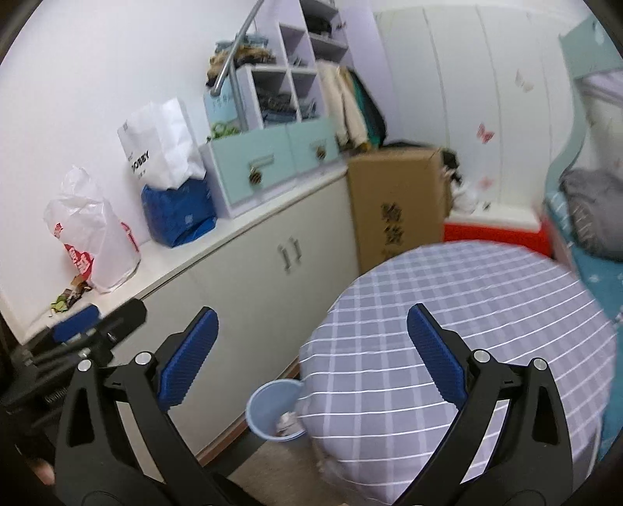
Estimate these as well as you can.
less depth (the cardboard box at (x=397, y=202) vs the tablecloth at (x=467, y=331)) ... The tablecloth.
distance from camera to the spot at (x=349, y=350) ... 13.3 in.
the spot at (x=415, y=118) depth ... 55.9 in.
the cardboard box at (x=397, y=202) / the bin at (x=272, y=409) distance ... 42.3 in.
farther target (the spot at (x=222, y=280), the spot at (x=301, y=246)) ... The spot at (x=301, y=246).
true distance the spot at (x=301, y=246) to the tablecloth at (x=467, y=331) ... 30.2 in.
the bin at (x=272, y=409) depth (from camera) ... 30.3 in.
